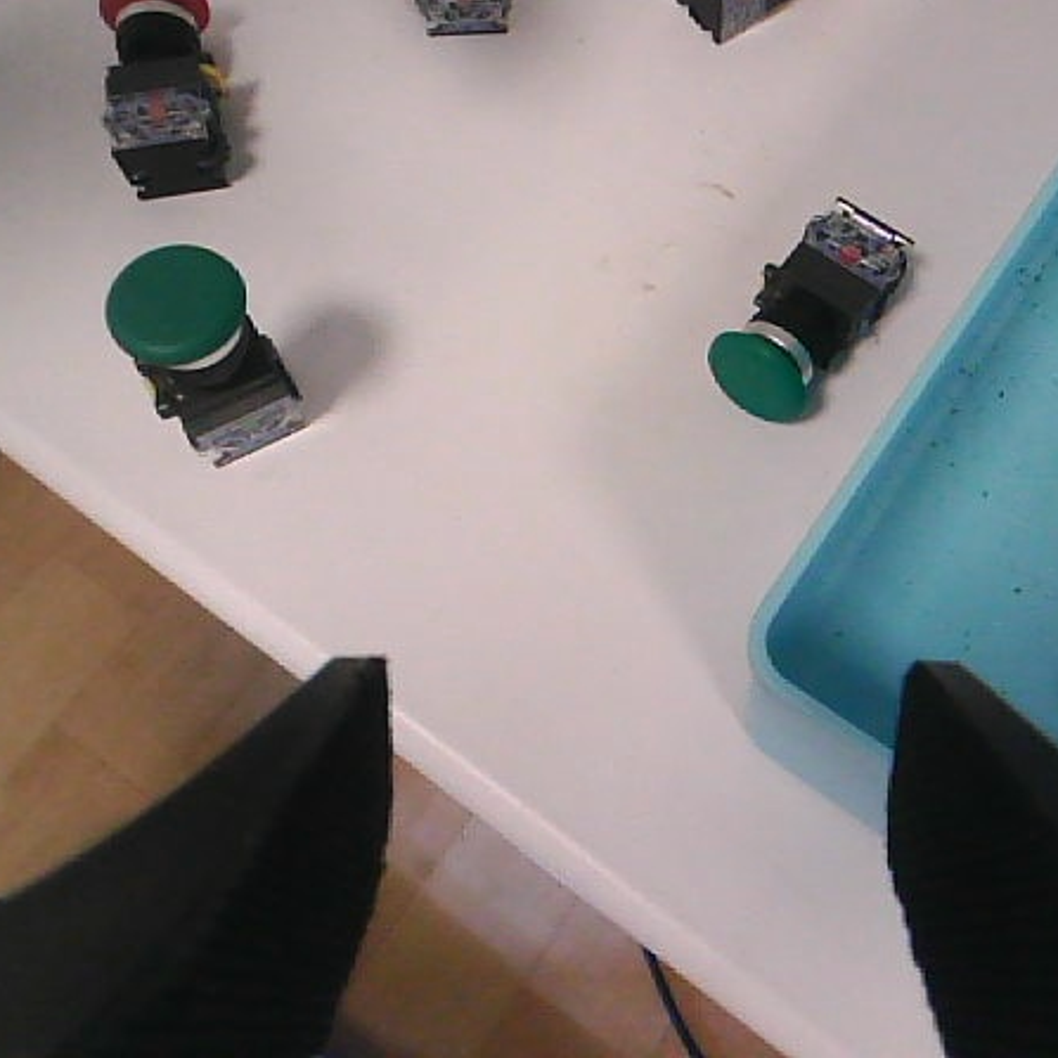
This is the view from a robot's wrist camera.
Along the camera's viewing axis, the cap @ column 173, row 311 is 32.3 cm out.
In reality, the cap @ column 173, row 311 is 3.7 cm wide.
